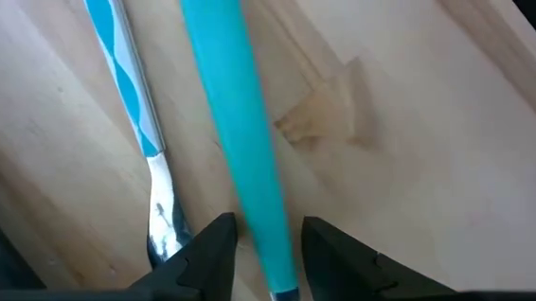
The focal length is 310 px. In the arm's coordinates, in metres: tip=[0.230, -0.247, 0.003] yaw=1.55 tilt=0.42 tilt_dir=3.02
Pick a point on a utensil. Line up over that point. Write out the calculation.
Utensil: pixel (242, 142)
Spot straight below the gripper: (268, 226)
Offset right in the image: about -0.010 m
Offset up in the image: about 0.029 m
Image right, in the arm's axes = (cos(yaw), sin(yaw)) = (cos(1.55), sin(1.55)) = (0.021, 1.000)
Image up, in the arm's axes = (-sin(yaw), cos(yaw)) = (-1.000, 0.021)
Move = offset right * image right + offset up * image up = -0.010 * (0.021, 1.000) + 0.029 * (-1.000, 0.021) = (-0.029, -0.009) m
New position = tip + move = (0.230, -0.247) + (-0.029, -0.009) = (0.201, -0.256) m
Length of the move = sqrt((-0.029)^2 + (-0.009)^2) = 0.030 m
Lined up before moving (within 0.02 m)? 0.030 >= 0.02, so no
